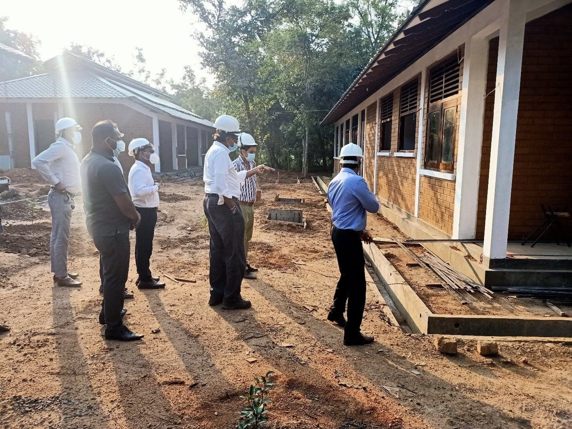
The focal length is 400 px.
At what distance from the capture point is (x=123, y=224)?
12.1ft

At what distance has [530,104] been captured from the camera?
5719 mm

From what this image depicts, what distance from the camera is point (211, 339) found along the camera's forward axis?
3795mm

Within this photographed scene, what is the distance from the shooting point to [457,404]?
2.81 m

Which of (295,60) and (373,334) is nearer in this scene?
(373,334)

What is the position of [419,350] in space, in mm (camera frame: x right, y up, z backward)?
(1216, -1234, -3668)

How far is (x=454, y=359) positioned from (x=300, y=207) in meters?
9.16

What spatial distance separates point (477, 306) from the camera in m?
4.50

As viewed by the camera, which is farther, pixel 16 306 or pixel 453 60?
pixel 453 60

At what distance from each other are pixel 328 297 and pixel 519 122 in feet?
12.2

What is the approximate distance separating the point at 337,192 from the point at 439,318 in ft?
5.33

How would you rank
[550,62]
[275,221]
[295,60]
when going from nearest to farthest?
[550,62]
[275,221]
[295,60]

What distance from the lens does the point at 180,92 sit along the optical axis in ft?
210

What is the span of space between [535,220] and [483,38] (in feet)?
8.97

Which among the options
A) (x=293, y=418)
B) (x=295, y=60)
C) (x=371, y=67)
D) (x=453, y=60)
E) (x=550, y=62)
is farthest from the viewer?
(x=295, y=60)

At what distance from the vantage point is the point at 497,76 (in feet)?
15.8

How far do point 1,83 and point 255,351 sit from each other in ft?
79.7

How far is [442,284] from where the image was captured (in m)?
5.25

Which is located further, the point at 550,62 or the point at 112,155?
the point at 550,62

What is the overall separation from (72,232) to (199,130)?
2393 centimetres

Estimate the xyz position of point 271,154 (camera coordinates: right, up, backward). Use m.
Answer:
(-1.08, 4.37, -29.42)

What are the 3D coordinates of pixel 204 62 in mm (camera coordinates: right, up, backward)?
(-5358, 9906, -26422)

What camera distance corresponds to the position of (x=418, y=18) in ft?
16.4
